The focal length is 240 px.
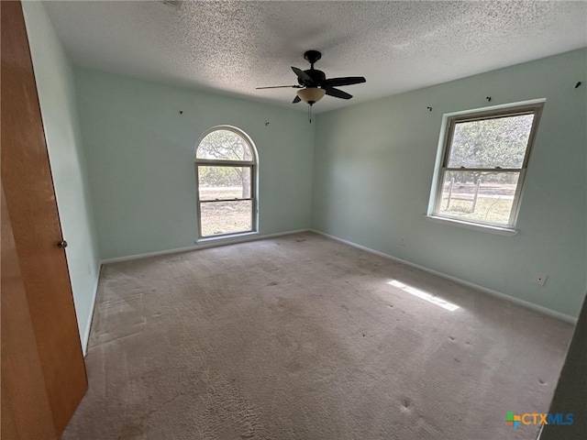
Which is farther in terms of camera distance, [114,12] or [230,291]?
[230,291]

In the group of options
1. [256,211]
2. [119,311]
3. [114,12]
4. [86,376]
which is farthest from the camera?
[256,211]

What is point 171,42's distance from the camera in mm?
2203

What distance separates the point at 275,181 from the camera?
4711mm

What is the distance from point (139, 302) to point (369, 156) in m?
3.80

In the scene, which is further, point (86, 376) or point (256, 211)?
point (256, 211)

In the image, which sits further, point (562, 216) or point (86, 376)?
point (562, 216)

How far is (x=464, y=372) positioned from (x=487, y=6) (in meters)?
2.55

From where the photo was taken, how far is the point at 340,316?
2299 mm

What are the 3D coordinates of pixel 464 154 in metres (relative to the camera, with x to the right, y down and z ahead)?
(2.17, -0.83, 3.02)

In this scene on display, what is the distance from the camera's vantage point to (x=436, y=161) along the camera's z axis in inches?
126

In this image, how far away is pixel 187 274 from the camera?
308cm

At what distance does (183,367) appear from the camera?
1.67 meters

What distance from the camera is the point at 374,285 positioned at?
2.94 meters

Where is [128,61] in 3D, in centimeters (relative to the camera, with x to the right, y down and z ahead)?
(-185, -177, 267)

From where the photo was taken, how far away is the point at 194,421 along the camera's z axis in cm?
132

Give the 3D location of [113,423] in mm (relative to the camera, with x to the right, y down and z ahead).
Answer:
(-974, 1103, 1288)

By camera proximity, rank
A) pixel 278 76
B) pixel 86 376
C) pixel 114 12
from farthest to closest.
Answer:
pixel 278 76, pixel 114 12, pixel 86 376

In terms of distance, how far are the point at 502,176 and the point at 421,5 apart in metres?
2.08

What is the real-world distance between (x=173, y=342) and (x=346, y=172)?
12.3ft

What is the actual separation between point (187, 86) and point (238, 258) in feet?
8.57

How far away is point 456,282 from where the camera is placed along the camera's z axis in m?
3.08

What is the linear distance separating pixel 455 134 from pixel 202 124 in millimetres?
3612
